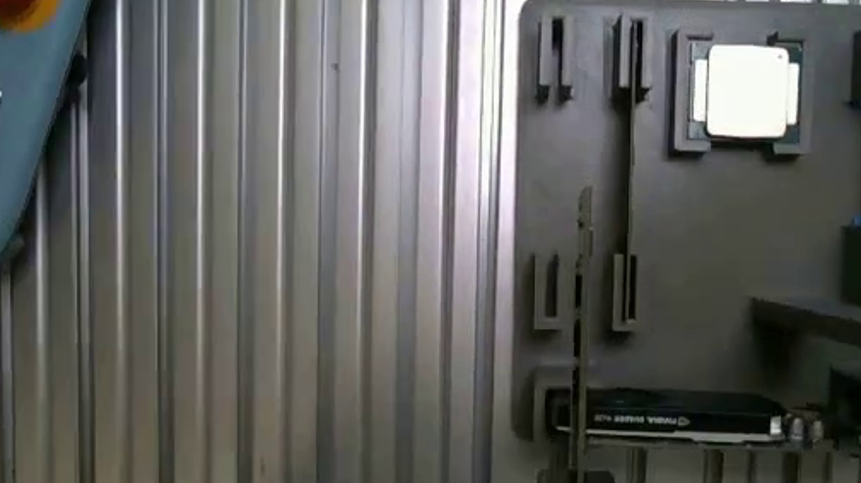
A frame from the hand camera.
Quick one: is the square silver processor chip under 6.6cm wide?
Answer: yes
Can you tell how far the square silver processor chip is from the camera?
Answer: 31.0cm
